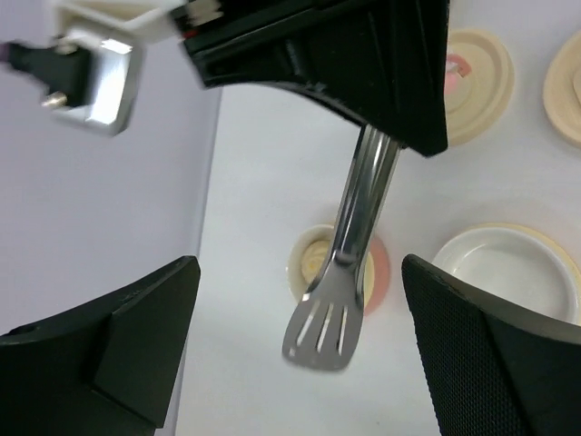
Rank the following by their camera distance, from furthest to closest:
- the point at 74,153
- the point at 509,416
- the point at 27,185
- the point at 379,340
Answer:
the point at 74,153, the point at 27,185, the point at 379,340, the point at 509,416

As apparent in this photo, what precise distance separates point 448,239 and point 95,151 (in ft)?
1.67

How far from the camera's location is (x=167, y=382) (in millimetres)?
118

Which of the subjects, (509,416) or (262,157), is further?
(262,157)

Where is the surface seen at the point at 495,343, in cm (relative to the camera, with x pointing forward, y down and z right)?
(7.7, 2.8, 4.4)

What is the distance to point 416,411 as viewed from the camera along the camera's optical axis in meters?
0.36

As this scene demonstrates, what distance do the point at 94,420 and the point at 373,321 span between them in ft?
1.19

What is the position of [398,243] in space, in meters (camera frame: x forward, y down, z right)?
(0.396, 0.028, 0.115)

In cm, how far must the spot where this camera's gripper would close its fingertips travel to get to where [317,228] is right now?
26.1

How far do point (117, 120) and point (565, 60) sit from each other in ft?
1.14

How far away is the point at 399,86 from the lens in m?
0.15

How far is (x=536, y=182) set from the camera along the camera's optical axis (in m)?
0.31

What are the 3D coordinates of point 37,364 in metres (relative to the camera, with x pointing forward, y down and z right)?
(0.062, 0.026, -0.045)

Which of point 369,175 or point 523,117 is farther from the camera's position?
point 523,117

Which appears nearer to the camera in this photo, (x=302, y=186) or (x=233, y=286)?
(x=302, y=186)

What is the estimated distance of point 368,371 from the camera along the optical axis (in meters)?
0.41

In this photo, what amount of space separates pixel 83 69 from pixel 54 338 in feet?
0.34

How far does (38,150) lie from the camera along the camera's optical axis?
1.583 feet

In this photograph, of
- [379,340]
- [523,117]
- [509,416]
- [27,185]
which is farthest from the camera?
[27,185]

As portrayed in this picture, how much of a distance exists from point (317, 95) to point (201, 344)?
586 millimetres

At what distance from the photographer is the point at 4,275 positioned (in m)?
0.47

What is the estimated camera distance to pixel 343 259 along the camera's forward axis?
0.569 feet

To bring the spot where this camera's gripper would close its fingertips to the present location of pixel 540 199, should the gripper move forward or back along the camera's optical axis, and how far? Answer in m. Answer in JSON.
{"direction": "forward", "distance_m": 0.160}

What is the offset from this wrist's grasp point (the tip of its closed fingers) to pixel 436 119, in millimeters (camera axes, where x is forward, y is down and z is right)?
(12, -65, 64)

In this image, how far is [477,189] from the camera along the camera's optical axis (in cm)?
34.5

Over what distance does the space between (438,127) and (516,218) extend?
0.21 m

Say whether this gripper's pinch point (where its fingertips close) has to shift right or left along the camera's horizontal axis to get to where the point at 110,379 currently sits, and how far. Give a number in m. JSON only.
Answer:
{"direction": "left", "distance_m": 0.045}
